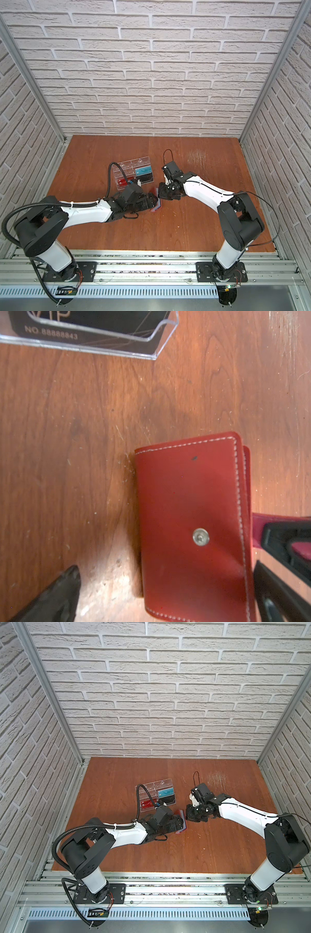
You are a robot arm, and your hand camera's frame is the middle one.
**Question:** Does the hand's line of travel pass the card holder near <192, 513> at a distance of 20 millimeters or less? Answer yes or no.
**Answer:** No

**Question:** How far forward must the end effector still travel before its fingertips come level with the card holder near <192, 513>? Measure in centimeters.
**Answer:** About 1.4 centimeters

